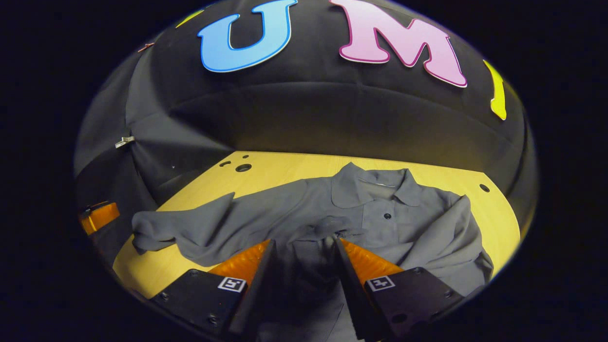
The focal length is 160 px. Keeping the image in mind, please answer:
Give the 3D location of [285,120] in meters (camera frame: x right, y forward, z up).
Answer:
(-0.052, 0.428, 0.165)

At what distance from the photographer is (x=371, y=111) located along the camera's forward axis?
354mm

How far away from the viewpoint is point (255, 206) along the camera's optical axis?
0.307 m

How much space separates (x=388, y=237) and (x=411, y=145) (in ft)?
1.095

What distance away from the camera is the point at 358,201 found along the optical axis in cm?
31.3

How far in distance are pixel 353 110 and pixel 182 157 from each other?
63.5cm

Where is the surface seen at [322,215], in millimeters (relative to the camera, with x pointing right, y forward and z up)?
(36, 285, -95)

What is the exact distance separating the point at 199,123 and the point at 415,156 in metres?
0.771

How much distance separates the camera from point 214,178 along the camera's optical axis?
0.434 meters

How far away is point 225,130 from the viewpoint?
1.613 feet

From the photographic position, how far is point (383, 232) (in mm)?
233

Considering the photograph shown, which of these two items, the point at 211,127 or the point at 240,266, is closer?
the point at 240,266

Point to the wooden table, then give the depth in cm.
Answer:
[284, 166], 46.7 cm

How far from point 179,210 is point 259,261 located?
1.153 ft

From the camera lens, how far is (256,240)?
0.222m

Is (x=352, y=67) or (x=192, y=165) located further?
(x=192, y=165)

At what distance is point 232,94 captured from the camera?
0.377 meters

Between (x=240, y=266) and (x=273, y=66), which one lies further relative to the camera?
(x=273, y=66)

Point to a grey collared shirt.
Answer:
(382, 216)
